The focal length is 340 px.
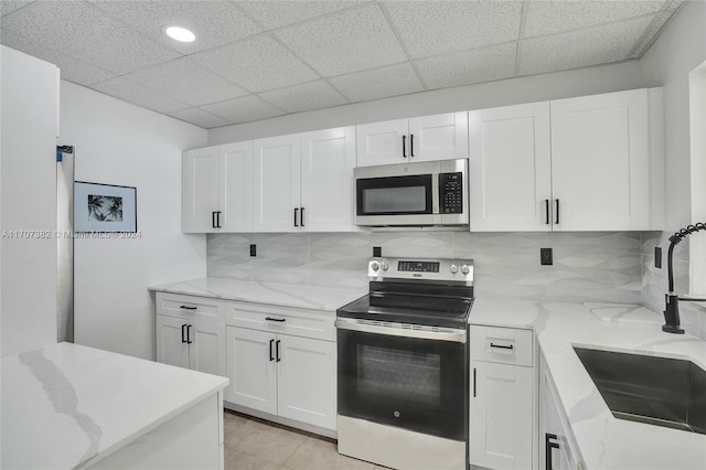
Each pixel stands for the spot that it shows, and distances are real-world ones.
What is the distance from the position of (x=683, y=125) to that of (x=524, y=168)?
0.68 meters

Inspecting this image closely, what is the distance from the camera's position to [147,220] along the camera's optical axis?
2916mm

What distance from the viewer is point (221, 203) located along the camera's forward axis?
3008 millimetres

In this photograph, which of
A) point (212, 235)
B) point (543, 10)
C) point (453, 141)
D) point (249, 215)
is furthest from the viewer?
point (212, 235)

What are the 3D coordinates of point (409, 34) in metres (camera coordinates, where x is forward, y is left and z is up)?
(1.81, -0.30, 1.06)

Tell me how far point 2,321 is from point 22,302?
0.28ft

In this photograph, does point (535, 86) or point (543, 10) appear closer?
point (543, 10)

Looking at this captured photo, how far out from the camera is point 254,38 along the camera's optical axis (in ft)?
6.01

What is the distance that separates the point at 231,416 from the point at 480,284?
6.91 ft

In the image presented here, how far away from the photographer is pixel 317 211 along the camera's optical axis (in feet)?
8.51

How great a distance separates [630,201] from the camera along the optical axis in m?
1.84

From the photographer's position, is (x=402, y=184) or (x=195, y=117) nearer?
(x=402, y=184)

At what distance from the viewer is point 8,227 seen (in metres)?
1.32

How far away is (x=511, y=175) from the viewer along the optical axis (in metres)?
2.05

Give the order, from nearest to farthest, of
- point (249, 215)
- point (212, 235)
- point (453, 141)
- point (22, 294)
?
1. point (22, 294)
2. point (453, 141)
3. point (249, 215)
4. point (212, 235)

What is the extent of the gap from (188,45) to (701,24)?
7.88 ft

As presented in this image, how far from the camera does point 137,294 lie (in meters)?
2.83

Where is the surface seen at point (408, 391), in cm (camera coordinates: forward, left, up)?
(196, -32, -89)

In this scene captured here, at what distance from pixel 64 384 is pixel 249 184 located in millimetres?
1988

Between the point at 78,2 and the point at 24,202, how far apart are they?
929mm

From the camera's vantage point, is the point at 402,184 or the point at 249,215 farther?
the point at 249,215

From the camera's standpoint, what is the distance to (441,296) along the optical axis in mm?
2443

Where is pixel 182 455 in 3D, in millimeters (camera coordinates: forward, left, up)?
(1021, 506, -654)
